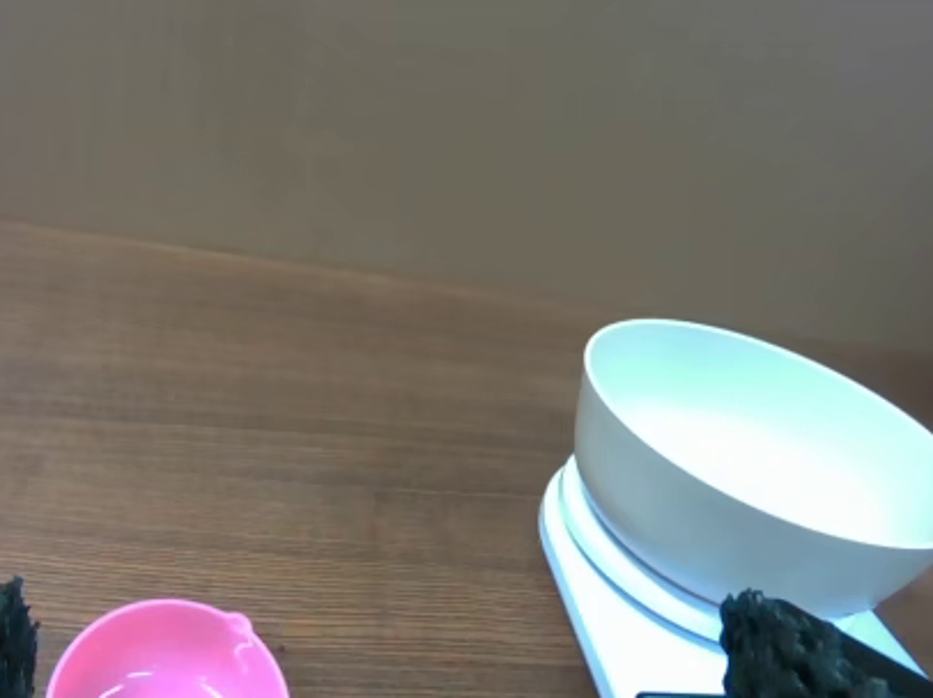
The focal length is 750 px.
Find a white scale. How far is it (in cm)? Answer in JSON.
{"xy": [649, 627], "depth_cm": 30.8}
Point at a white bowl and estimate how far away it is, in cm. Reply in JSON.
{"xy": [770, 481], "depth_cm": 38.2}
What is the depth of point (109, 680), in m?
0.235
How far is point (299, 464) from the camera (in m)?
0.392
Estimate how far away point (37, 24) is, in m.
0.512
